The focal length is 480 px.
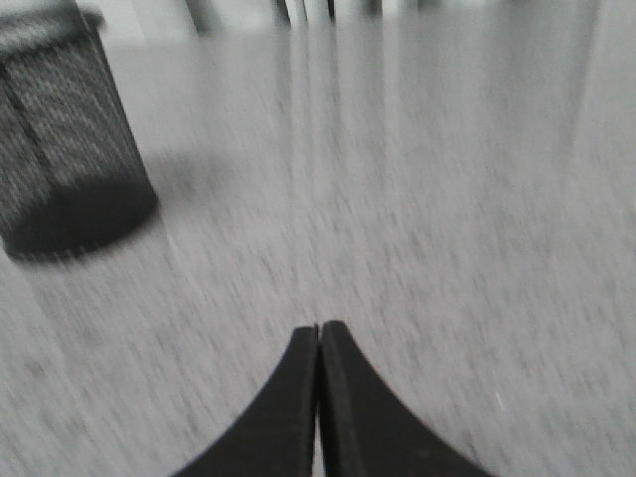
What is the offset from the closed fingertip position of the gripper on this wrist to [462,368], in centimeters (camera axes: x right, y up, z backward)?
(4.8, -1.7, -5.3)

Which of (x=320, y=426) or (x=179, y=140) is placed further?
(x=179, y=140)

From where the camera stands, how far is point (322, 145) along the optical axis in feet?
1.076

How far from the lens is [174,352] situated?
0.189 metres

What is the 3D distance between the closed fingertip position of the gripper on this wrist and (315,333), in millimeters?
14

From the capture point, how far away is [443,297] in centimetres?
19.9

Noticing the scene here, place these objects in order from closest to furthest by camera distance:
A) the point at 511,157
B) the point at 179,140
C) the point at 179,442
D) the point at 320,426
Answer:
1. the point at 320,426
2. the point at 179,442
3. the point at 511,157
4. the point at 179,140

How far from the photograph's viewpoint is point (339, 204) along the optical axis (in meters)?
0.266

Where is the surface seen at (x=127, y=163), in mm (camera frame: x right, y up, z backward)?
(-101, 34, -255)

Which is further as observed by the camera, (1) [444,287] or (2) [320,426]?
(1) [444,287]

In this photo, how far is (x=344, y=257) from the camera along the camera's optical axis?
22.6 cm

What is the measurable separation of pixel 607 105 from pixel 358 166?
0.182 metres

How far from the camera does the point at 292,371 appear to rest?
90mm

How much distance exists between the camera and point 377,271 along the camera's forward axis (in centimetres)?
21.6

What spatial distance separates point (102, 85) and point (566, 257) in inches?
8.80

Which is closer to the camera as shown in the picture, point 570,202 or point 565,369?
point 565,369

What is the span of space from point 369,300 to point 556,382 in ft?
0.241

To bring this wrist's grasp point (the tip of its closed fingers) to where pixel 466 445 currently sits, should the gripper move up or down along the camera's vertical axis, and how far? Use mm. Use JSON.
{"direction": "down", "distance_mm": 34}

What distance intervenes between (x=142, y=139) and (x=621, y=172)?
314 millimetres

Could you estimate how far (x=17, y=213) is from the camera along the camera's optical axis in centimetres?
23.2

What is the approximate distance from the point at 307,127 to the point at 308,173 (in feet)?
0.229

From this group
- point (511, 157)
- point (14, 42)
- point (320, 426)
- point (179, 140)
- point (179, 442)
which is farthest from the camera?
point (179, 140)

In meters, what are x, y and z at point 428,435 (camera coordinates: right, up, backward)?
(0.015, -0.029, -0.069)

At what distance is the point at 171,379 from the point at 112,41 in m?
0.552

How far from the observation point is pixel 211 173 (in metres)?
0.311

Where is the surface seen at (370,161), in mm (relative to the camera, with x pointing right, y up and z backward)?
(30, 42, -303)

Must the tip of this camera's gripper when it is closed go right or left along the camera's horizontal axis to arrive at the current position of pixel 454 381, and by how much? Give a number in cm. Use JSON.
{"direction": "right", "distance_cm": 4.4}
